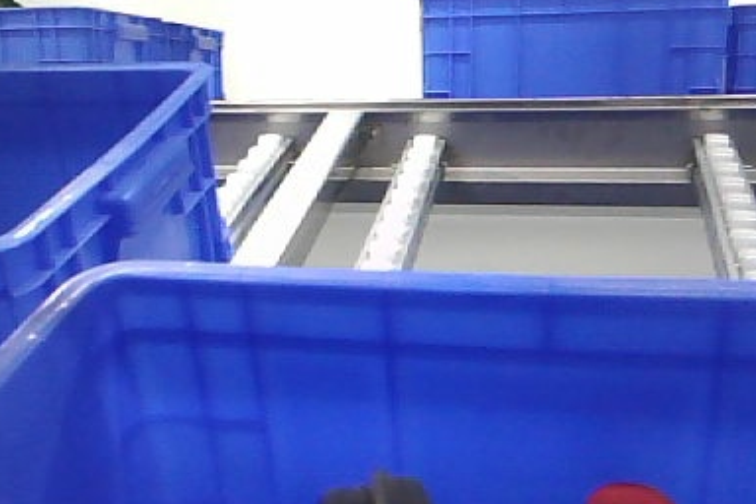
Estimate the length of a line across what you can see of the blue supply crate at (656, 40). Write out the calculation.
Actual size ~ 43.6 cm
Edge pixels: (424, 47), (726, 39)
Apparent size = sqrt((726 - 424)**2 + (47 - 39)**2) = 302 px
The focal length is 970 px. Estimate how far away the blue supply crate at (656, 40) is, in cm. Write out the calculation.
Depth = focal length * actual size / apparent size = 970 * 43.6 / 302 = 140.0 cm
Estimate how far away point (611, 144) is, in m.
1.058
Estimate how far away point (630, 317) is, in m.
0.399
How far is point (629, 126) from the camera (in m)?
1.050
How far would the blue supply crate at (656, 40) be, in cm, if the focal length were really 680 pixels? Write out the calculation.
Depth = focal length * actual size / apparent size = 680 * 43.6 / 302 = 98.2 cm
